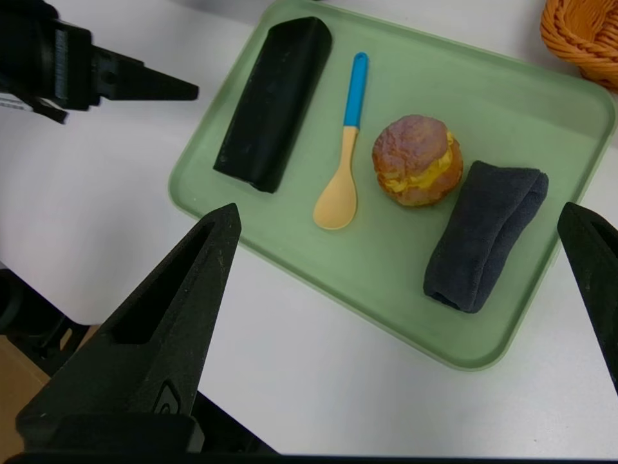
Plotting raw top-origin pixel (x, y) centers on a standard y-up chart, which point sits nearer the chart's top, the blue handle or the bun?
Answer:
the bun
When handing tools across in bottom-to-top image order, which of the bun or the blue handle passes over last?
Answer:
the blue handle
